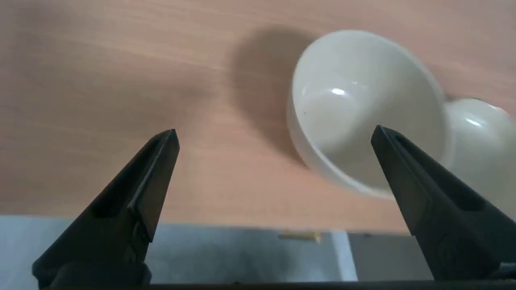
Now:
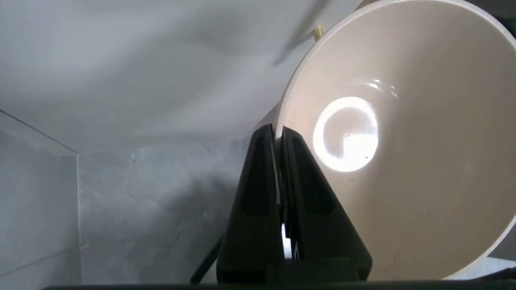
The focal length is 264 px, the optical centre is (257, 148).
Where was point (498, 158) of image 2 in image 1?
out of view
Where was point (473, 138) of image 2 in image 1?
out of view
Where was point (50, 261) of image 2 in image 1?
out of view
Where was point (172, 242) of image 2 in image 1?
out of view
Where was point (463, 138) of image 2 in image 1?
out of view
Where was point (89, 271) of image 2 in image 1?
out of view
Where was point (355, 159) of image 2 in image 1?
out of view
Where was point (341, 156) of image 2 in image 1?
out of view
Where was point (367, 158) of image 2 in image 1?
out of view
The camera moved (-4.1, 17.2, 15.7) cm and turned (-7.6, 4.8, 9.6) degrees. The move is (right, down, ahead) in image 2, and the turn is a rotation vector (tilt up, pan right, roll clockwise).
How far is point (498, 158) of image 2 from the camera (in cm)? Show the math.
Match in image 1: out of view, so can't triangulate
Estimated depth ≈ 14.6 cm
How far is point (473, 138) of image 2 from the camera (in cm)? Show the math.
Match in image 1: out of view, so can't triangulate
Estimated depth ≈ 15.6 cm
